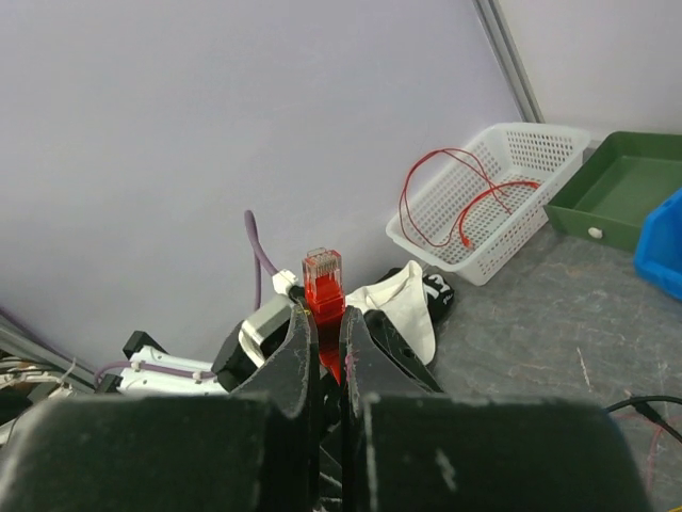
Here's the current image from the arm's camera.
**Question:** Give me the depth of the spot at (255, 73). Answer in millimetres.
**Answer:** About 691 mm.

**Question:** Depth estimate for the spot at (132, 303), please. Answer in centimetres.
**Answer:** About 75.1 cm.

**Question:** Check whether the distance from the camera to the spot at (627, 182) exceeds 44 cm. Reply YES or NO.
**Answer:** YES.

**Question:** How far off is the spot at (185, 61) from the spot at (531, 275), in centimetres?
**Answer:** About 66.6 cm.

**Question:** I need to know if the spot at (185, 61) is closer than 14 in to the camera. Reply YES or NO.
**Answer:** NO.

